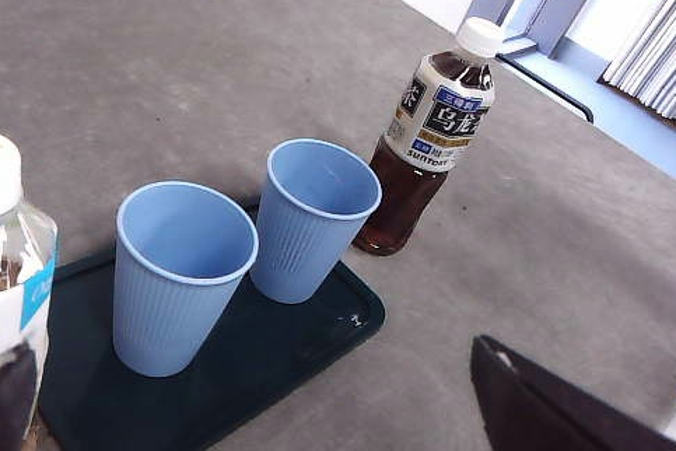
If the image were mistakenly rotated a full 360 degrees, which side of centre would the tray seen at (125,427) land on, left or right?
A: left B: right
A
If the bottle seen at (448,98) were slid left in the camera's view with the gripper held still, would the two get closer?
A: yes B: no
A
